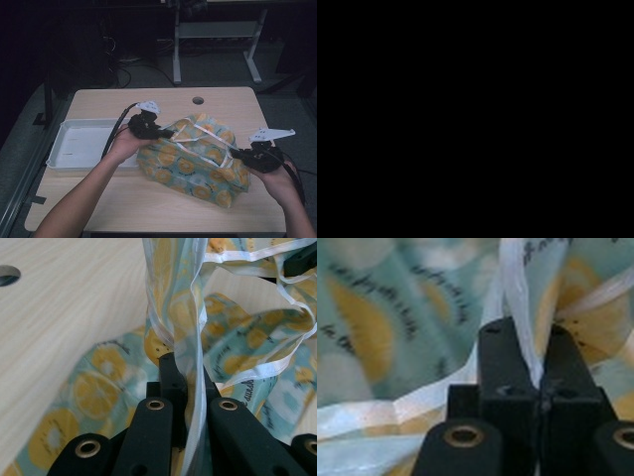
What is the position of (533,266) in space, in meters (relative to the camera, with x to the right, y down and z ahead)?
(0.011, -0.017, 0.088)

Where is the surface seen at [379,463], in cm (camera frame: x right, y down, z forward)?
(-3.9, 4.3, 20.1)

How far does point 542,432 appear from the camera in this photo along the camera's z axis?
0.078m

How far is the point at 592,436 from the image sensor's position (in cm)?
7.2

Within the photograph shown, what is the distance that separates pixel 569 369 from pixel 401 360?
0.154 meters

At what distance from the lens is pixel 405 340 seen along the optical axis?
23.3 centimetres

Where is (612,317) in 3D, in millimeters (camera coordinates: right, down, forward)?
(31, -9, 110)

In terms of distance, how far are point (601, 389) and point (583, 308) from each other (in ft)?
0.088

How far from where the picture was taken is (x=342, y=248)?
0.240 m

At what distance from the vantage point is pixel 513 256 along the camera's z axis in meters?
0.089

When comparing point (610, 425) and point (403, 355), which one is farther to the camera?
point (403, 355)

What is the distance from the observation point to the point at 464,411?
8.7 centimetres

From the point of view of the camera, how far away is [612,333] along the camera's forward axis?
0.115 meters

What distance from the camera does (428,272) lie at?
0.241 m

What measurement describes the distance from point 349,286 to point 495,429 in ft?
0.602

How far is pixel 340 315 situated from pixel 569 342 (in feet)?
0.532

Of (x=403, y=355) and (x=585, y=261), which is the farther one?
(x=403, y=355)

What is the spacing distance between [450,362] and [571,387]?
0.153 m

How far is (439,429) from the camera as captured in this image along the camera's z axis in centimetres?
7.2
